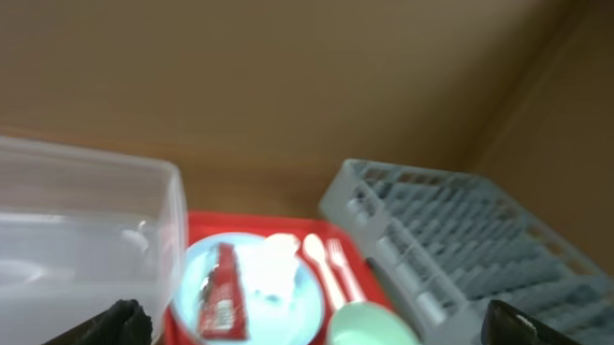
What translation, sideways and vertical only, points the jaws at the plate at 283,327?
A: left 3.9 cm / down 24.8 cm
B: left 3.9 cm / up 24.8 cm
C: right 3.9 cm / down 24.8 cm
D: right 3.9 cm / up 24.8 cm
A: left 3.9 cm / down 24.8 cm
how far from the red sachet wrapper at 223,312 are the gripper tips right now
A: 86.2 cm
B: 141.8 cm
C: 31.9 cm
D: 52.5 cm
C: 31.9 cm
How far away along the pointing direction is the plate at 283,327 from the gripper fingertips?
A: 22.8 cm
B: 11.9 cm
A: 22.8 cm
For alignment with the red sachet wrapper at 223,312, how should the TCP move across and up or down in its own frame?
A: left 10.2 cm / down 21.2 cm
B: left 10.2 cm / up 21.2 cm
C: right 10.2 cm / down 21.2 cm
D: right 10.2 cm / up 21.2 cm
A: left 10.2 cm / down 21.2 cm
